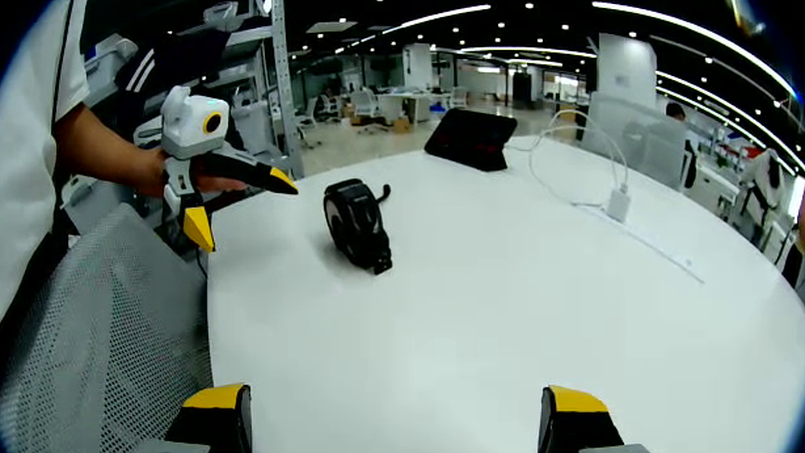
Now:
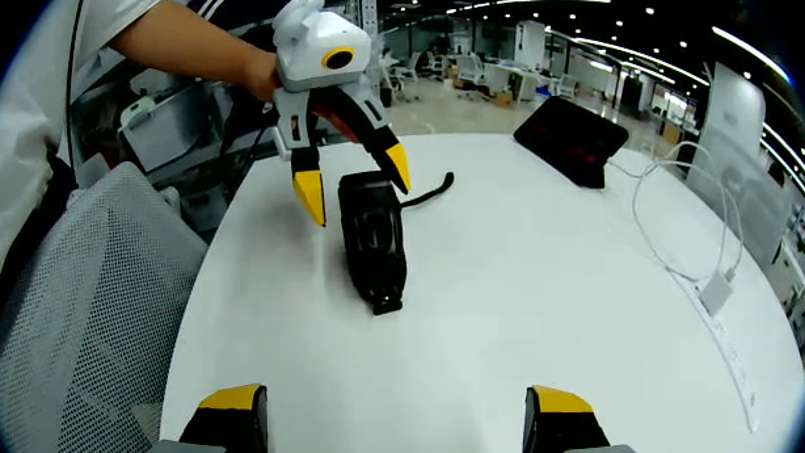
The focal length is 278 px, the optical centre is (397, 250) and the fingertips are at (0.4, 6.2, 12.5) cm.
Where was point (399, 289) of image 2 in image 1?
[388, 253]
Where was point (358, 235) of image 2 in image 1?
[354, 218]
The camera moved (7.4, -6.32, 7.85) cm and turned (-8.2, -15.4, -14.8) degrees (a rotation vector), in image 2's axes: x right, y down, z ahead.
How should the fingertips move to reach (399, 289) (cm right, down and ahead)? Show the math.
Same point in image 1: (388, 253)
Lens distortion: small
With the camera's turn undone = (388, 253) rotated by (8.2, 15.4, 14.8) degrees = (468, 220)
Parallax in x = 468 − 399 = 69 px
Pixels from centre = 468 − 397 = 71 px
Depth = (focal length × move right − pixels from centre × move ahead) / parallax = (278 × 7.4 − 71 × 7.85) / 69 = (2057.2 − 557.35) / 69 = 1499.85 / 69 = 21.7 cm
Right of the camera = (x − centre x) × depth / focal length = (399 − 397) × 21.7 / 278 = 0.2 cm
Down from the camera = (y − centre y) × depth / focal length = (289 − 250) × 21.7 / 278 = 3.0 cm
From the fingertips = (right, down, depth) − fingertips = (0.2, 3.0, 21.7) − (0.4, 6.2, 12.5) = (-0.2, -3.2, 9.2) cm
Between the fingers? no
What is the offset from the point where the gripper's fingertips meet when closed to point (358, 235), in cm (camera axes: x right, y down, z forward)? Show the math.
Same point in image 1: (354, 218)
Lens distortion: small
With the camera's turn undone = (354, 218) rotated by (8.2, 15.4, 14.8) degrees = (444, 176)
Parallax in x = 444 − 358 = 86 px
Pixels from centre = 444 − 397 = 47 px
Depth = (focal length × move right − pixels from centre × move ahead) / parallax = (278 × 7.4 − 47 × 7.85) / 86 = (2057.2 − 368.95) / 86 = 1688.25 / 86 = 19.6 cm
Right of the camera = (x − centre x) × depth / focal length = (358 − 397) × 19.6 / 278 = -2.7 cm
Down from the camera = (y − centre y) × depth / focal length = (235 − 250) × 19.6 / 278 = -1.1 cm
From the fingertips = (right, down, depth) − fingertips = (-2.7, -1.1, 19.6) − (0.4, 6.2, 12.5) = (-3.1, -7.3, 7.1) cm
Between the fingers? no
